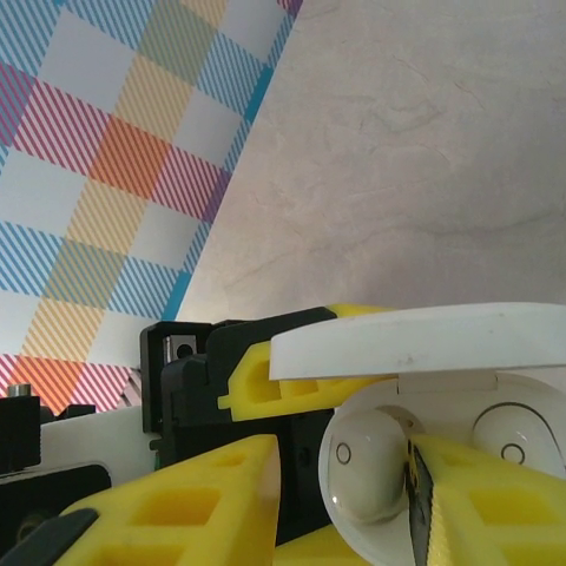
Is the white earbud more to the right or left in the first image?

right

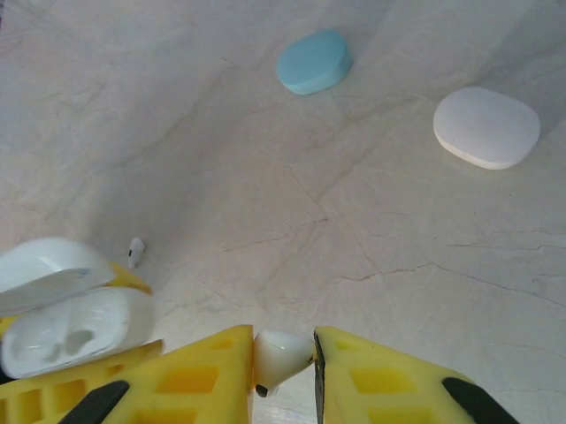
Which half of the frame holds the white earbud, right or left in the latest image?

left

